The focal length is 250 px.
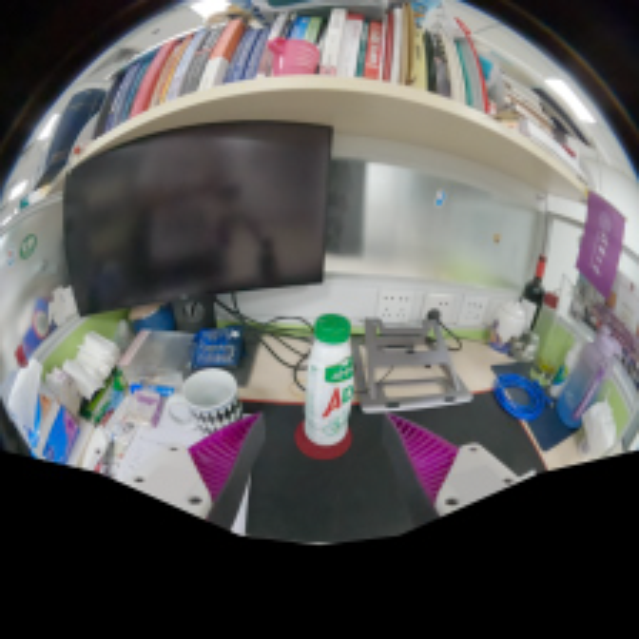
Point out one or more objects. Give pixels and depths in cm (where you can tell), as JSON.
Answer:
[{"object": "grey rack", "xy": [406, 360], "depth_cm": 46.8}, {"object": "bottle", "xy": [332, 395]}, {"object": "shelf", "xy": [315, 104]}, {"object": "white mug", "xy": [206, 397], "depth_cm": 33.7}, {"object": "dark monitor", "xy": [195, 206], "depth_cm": 35.6}, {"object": "dark desk", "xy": [320, 492], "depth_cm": 27.1}]

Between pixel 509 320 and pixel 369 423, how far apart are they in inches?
17.36

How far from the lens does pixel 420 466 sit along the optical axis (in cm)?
8.5

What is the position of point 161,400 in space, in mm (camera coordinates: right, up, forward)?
(-290, -150, 365)

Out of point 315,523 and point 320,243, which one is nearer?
point 315,523

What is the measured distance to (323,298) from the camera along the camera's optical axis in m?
0.58

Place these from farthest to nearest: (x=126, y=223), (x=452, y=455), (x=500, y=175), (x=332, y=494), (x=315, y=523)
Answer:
(x=500, y=175) → (x=126, y=223) → (x=332, y=494) → (x=315, y=523) → (x=452, y=455)

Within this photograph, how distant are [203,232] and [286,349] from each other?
313 mm

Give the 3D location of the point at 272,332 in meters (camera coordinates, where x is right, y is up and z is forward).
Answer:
(-0.120, -0.035, 0.606)

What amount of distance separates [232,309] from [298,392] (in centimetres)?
27.6

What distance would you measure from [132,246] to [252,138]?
11.25 inches

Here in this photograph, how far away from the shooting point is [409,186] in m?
0.47

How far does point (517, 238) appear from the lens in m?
0.51

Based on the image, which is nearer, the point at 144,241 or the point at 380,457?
the point at 380,457

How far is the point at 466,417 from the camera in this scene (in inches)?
14.75

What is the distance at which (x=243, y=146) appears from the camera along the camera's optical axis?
33.1cm

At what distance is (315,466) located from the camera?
1.012ft

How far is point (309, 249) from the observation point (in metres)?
0.47
